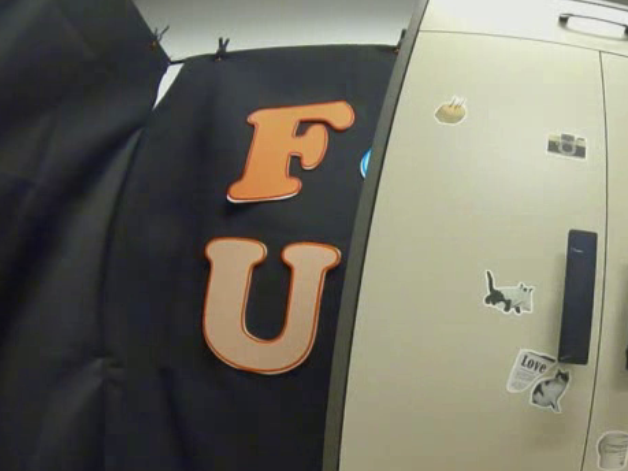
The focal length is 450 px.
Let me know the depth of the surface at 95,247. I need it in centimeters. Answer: 90.5 cm.
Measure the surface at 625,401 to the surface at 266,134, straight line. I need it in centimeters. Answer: 101.2 cm.
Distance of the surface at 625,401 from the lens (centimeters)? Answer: 32.0 cm.
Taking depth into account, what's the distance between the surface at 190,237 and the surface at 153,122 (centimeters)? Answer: 38.9 cm.
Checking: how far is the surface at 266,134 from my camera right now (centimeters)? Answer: 110.2 cm.
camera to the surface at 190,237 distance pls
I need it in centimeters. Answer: 104.5 cm.
